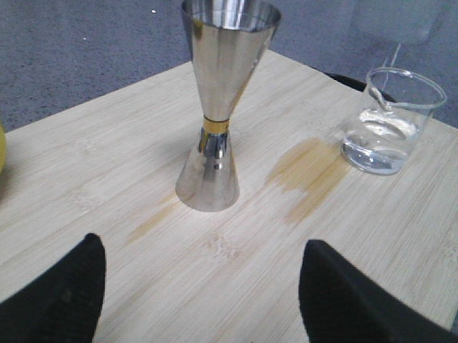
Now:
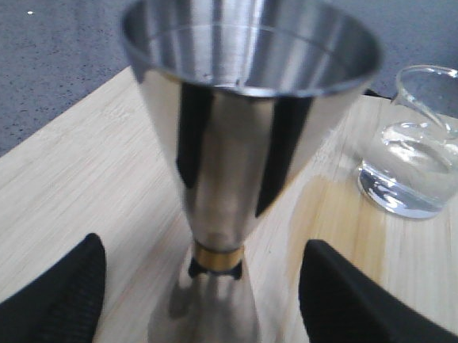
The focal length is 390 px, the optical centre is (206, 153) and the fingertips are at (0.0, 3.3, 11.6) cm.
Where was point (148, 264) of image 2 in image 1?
[185, 155]
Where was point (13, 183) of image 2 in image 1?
[123, 103]
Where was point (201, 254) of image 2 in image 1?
[206, 123]
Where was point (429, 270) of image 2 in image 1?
[364, 199]
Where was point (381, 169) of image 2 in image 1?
[357, 137]
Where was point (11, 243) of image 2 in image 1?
[116, 129]
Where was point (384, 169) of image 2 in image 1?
[359, 138]
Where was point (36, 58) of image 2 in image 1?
[151, 41]
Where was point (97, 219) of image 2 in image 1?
[164, 129]
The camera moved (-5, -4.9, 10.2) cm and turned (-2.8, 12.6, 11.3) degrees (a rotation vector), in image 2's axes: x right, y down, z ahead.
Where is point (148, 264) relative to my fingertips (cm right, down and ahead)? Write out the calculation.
Match in image 1: (185, 155)
Lens distortion: small
Without the rotation = (185, 155) rotated by (2.8, -12.6, -11.3) degrees = (96, 149)
Disparity in y = 149 - 264 = -115 px
Pixels from centre = 149 - 153 = -4 px
Depth = (focal length · move down - pixels from centre · move ahead) / disparity = (390 · (-4.9) - (-4) · 10.2) / (-115) = (-1911 - (-40.8)) / (-115) = -1870.2 / (-115) = 16.3 cm
Right of the camera = (x - centre x) · depth / focal length = (148 - 206) · 16.3 / 390 = -2.4 cm
Down from the camera = (y - centre y) · depth / focal length = (264 - 153) · 16.3 / 390 = 4.6 cm
Offset = (right, down, depth) - fingertips = (-2.4, 4.6, 16.3) - (0.0, 3.3, 11.6) = (-2.4, 1.3, 4.7) cm
Between the fingers? no
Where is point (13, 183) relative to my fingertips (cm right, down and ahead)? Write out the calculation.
Match in image 1: (123, 103)
Lens distortion: small
Without the rotation = (123, 103) rotated by (2.8, -12.6, -11.3) degrees = (16, 107)
Disparity in y = 107 - 183 = -76 px
Pixels from centre = 107 - 153 = -46 px
Depth = (focal length · move down - pixels from centre · move ahead) / disparity = (390 · (-4.9) - (-46) · 10.2) / (-76) = (-1911 - (-469.2)) / (-76) = -1441.8 / (-76) = 19.0 cm
Right of the camera ≈ -9.2 cm
Down from the camera ≈ 1.4 cm
Offset = (right, down, depth) - fingertips = (-9.2, 1.4, 19.0) - (0.0, 3.3, 11.6) = (-9.2, -1.9, 7.4) cm
Between the fingers? no
